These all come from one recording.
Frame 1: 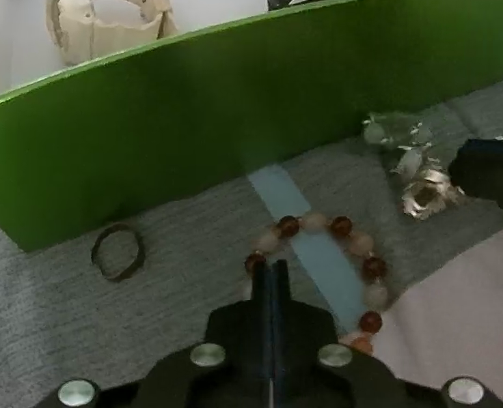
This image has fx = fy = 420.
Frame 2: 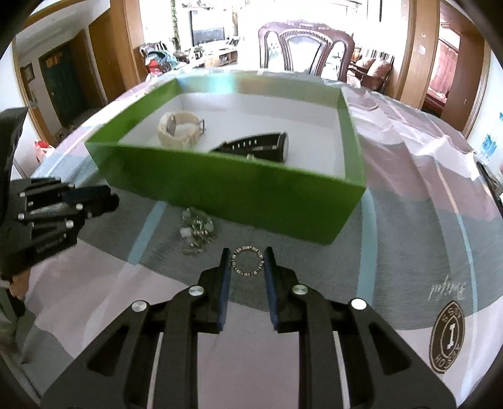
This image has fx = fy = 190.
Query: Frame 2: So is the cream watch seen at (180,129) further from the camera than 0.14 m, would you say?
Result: yes
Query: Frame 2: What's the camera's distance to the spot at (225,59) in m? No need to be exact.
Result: roughly 3.46 m
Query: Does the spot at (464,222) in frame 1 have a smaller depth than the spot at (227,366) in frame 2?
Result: no
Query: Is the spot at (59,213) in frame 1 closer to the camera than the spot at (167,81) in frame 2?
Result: yes
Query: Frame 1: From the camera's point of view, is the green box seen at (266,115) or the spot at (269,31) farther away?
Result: the green box seen at (266,115)
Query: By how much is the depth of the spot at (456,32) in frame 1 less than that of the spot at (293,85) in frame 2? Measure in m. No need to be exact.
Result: 0.09 m
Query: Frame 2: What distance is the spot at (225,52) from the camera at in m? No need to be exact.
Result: roughly 3.31 m
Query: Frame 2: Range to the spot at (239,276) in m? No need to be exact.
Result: roughly 0.14 m
